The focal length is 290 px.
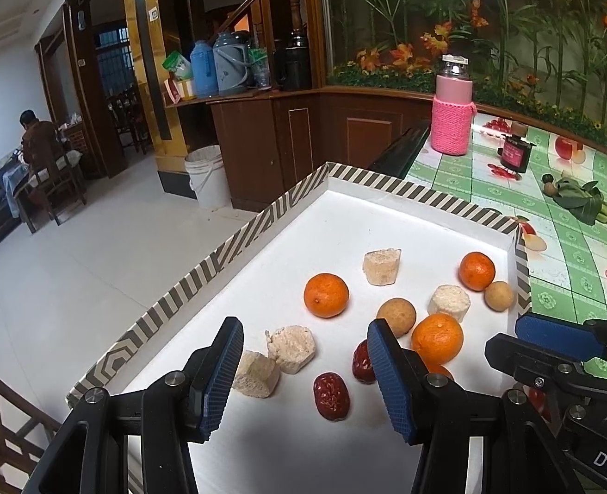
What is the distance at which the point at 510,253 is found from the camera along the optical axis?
0.229 meters

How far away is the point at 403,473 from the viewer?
0.361ft

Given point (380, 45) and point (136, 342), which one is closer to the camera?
point (136, 342)

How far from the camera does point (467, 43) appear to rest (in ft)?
2.833

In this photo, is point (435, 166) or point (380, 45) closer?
point (435, 166)

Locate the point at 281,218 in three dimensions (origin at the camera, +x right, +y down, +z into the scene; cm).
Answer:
(-2.1, -2.7, 26.1)

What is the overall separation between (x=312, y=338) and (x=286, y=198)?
5.35 inches

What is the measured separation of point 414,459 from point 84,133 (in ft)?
12.598

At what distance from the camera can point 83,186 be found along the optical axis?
2470mm

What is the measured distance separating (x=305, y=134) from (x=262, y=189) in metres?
0.420

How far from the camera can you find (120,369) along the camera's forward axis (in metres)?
0.142

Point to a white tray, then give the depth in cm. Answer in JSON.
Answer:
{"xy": [354, 214], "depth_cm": 29.3}

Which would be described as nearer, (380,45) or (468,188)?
(468,188)

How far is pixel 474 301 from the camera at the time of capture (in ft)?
0.652

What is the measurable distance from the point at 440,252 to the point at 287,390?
183 millimetres

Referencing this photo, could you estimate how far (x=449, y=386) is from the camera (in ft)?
0.231

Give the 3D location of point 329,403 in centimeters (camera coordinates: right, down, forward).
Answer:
(1.4, 8.3, 13.5)

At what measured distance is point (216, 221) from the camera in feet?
5.664
